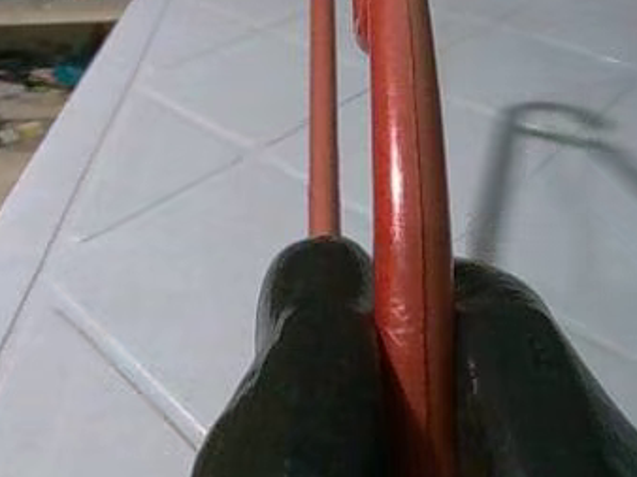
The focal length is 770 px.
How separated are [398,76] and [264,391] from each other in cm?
4.2

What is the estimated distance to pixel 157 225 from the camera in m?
0.292

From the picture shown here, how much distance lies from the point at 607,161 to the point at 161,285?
19.9 cm

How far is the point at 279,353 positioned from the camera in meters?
0.068

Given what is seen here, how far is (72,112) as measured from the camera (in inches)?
15.15

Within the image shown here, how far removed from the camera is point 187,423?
0.207 metres

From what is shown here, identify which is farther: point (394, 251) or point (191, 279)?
point (191, 279)

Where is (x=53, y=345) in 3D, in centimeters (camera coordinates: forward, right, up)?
(23.5, -8.0, -3.3)

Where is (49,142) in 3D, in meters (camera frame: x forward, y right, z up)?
(0.357, -0.123, 0.044)

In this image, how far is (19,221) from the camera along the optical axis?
298 millimetres

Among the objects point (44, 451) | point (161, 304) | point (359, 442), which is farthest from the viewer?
point (161, 304)

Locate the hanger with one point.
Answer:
(404, 74)

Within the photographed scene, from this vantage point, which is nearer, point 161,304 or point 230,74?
point 161,304

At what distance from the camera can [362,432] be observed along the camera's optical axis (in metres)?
0.061

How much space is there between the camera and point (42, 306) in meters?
0.252

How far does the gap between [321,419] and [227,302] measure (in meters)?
0.193

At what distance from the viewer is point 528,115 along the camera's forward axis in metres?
0.368

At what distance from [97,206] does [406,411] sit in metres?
0.257
